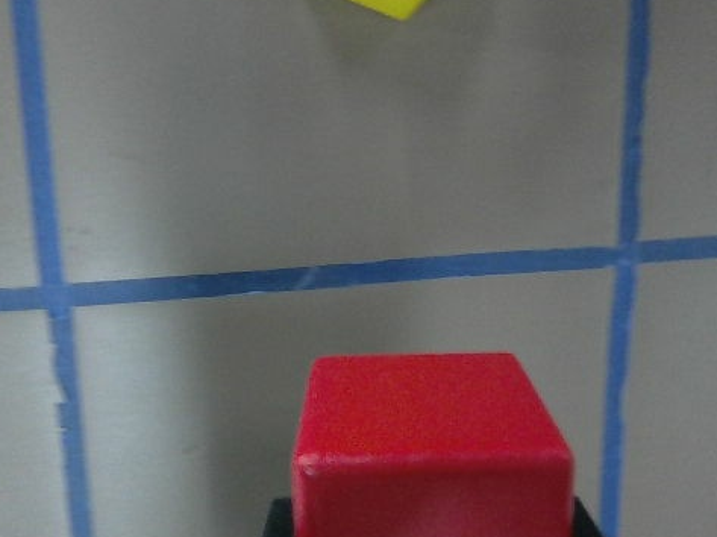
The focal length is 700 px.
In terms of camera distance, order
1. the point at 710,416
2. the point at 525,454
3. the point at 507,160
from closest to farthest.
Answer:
the point at 525,454 → the point at 507,160 → the point at 710,416

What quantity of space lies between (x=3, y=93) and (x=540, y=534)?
0.25m

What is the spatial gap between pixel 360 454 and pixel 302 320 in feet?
0.57

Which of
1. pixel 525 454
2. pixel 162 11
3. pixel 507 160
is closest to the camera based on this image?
pixel 525 454

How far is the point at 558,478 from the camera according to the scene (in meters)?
0.12

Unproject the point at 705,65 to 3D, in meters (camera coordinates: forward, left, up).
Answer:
(0.292, -0.145, 0.085)

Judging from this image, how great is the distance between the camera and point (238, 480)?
307 mm

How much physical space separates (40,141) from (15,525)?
16.5 centimetres

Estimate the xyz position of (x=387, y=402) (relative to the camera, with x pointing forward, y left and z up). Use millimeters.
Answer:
(144, -6, -28)

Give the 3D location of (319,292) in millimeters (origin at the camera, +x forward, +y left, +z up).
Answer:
(297, 17, -10)

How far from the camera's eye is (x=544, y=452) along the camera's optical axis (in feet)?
0.41

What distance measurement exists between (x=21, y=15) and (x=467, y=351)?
223mm

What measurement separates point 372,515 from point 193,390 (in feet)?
0.62

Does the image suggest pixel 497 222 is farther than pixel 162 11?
Yes

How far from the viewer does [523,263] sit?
0.989ft

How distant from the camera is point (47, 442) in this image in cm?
29.9

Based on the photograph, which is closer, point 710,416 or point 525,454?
point 525,454

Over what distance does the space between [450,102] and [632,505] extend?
0.20 m

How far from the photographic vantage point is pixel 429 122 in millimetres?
289

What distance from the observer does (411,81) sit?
28.5cm

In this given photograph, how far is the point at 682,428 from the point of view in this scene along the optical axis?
0.32 m

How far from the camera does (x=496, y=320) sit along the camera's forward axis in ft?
1.00

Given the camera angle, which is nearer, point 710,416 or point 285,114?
point 285,114
